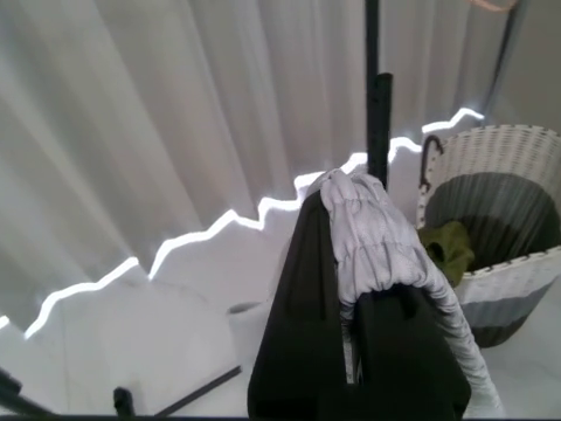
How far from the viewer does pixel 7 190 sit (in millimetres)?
1077

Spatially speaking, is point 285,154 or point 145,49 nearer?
point 145,49

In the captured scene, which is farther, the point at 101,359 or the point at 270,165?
the point at 270,165

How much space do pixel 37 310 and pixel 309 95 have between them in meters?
1.171

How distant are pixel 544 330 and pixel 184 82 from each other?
1.228 meters

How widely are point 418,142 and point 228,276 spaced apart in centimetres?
100.2

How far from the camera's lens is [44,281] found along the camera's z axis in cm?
131.3

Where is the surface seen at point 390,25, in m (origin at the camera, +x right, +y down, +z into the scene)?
(0.384, -0.639, 1.286)

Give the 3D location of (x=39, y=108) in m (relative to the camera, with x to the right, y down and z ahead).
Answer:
(-0.608, -0.259, 0.992)

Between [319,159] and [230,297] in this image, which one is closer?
[230,297]

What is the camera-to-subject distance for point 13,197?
43.12 inches

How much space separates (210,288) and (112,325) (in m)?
0.329

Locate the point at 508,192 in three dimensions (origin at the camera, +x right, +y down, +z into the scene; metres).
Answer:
(0.650, -0.051, 1.037)

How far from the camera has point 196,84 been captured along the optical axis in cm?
113.7

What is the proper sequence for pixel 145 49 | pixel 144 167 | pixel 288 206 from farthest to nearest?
pixel 288 206
pixel 144 167
pixel 145 49

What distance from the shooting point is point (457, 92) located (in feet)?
5.339

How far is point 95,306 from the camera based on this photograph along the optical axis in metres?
1.312

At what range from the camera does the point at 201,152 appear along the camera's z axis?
1.282 metres

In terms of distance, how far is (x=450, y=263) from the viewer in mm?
651

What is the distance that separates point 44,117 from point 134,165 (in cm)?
27.4

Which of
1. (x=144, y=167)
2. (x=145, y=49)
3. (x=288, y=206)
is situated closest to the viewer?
(x=145, y=49)

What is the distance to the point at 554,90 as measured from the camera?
1263 millimetres

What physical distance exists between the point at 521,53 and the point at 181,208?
1348mm
